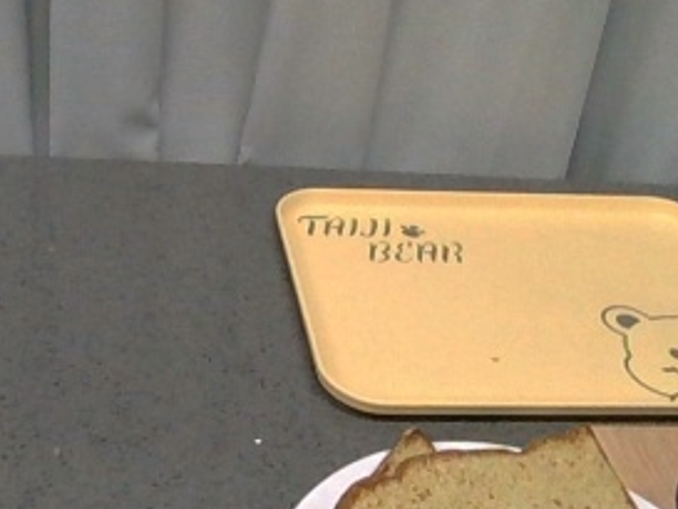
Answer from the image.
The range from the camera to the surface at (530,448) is 0.415 metres.
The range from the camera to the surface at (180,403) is 0.517 metres.
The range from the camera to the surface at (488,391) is 0.564 metres.
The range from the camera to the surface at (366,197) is 0.727 metres.
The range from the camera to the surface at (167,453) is 0.484 metres.
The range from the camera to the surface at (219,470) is 0.478 metres.
